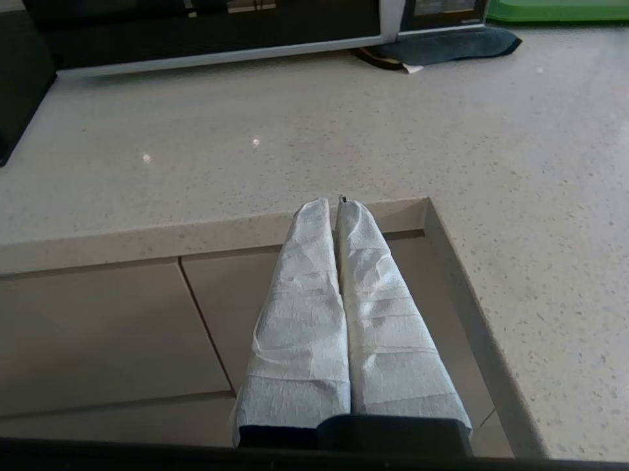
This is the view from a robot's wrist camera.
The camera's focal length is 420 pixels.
Depth difference? the spot at pixel [421, 33] vs. the spot at pixel [2, 197].

124 mm

Depth of the spot at pixel [56, 196] from the viewer?

358 mm

How far away does the spot at pixel [425, 287] sit from the point where this was shot?

377 mm

Guess how far the spot at pixel [612, 212] is from the lens.

340 mm

how far away is the spot at pixel [206, 70] from the camera in this shot

505 mm

Work out how far the spot at pixel [202, 386] is from the camera's viewpoint.

553 mm

How far would I have to move to get from the spot at pixel [425, 287] to the spot at pixel [612, 212] in a straight line?

154 mm

